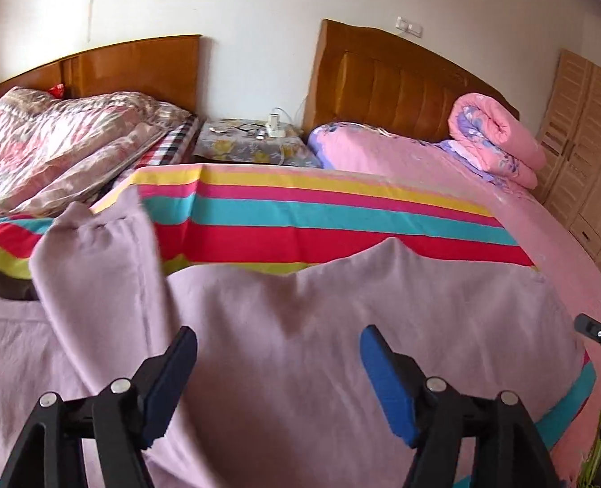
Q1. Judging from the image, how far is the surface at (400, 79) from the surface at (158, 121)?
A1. Around 1.278 metres.

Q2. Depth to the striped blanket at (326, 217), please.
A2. About 0.392 metres.

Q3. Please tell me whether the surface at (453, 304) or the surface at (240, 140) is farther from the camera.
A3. the surface at (240, 140)

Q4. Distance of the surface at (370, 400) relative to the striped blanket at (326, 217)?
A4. approx 0.256 metres

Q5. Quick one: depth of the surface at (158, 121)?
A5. Estimated at 1.055 metres.

